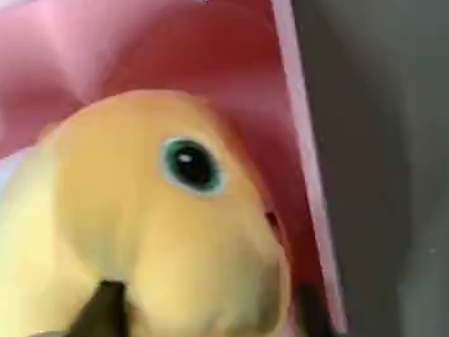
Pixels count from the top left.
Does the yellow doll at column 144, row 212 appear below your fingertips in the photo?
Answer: No.
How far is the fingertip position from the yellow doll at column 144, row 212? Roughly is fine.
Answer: 4 centimeters.
